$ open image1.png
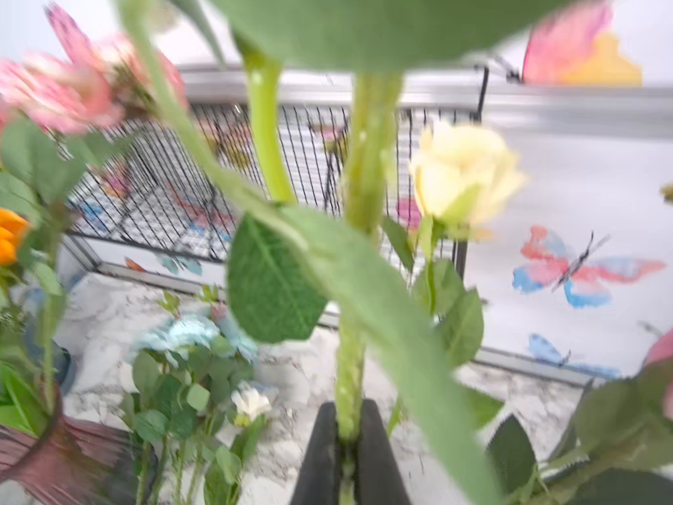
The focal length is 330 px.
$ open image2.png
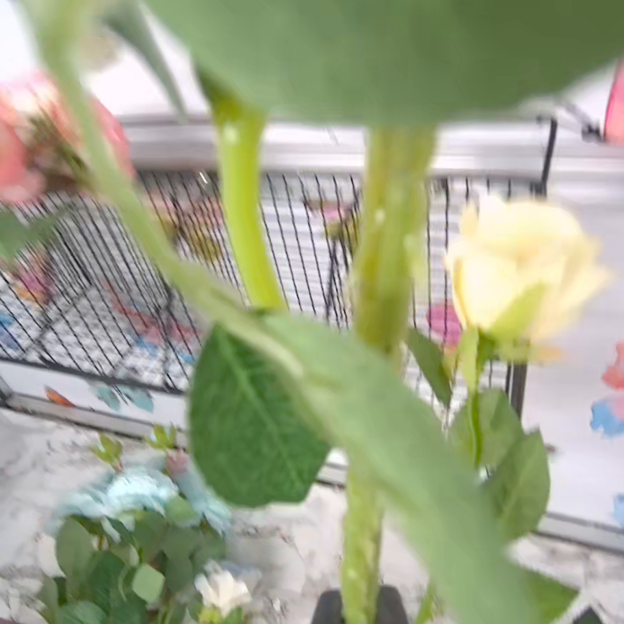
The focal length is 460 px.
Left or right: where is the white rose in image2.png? right
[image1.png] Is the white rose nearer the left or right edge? right
